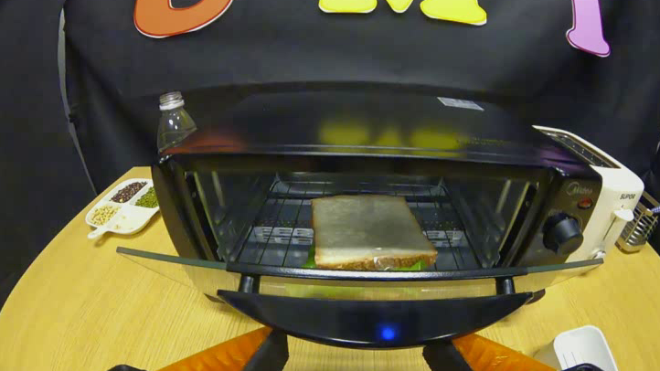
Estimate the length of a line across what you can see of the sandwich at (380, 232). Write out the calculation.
Actual size ≈ 9.8 cm
Endpoints: (314, 232), (422, 232)
Apparent size = 422 − 314 = 108 px
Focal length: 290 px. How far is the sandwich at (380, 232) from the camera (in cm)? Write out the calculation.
Distance from the camera = focal length × actual size ÷ apparent size = 290 × 9.8 ÷ 108 = 26.3 cm
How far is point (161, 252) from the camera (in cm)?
32.0
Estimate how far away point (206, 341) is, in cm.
22.3
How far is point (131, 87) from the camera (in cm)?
46.0
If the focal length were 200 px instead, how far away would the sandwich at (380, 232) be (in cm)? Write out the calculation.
Distance from the camera = focal length × actual size ÷ apparent size = 200 × 9.8 ÷ 108 = 18.1 cm
